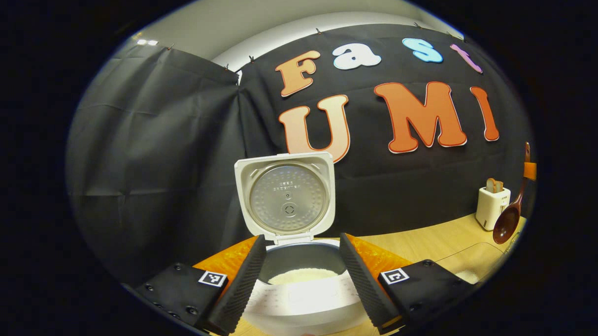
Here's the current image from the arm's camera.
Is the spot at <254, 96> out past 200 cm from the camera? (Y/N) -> N
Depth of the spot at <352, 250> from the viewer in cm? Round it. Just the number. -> 11
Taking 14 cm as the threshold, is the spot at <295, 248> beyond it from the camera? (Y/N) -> Y
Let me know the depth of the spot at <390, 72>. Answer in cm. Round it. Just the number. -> 44
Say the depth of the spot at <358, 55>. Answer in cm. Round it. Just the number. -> 51
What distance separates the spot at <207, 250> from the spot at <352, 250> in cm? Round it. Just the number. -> 72
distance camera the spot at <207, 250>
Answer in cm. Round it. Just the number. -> 53
